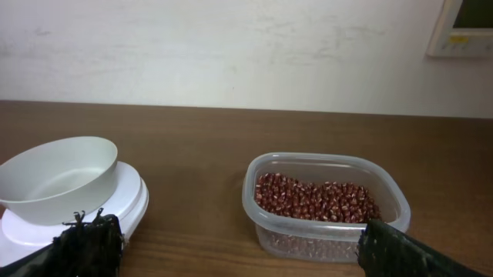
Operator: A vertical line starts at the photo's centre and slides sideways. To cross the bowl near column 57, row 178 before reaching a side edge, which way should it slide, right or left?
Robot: left
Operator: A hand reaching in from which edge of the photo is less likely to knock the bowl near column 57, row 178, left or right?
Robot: right
